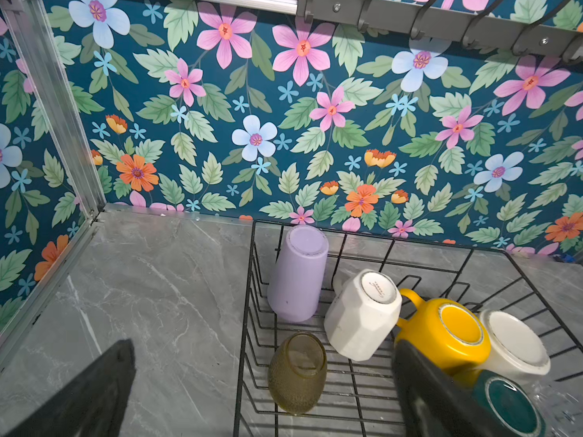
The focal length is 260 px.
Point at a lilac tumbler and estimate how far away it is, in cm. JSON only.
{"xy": [301, 264], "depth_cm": 35.1}
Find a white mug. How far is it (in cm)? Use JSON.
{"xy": [363, 312], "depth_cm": 32.8}
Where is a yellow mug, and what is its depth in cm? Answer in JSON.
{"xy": [444, 330], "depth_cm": 31.9}
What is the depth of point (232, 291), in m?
0.465
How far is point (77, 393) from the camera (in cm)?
6.9
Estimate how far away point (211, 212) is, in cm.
61.9
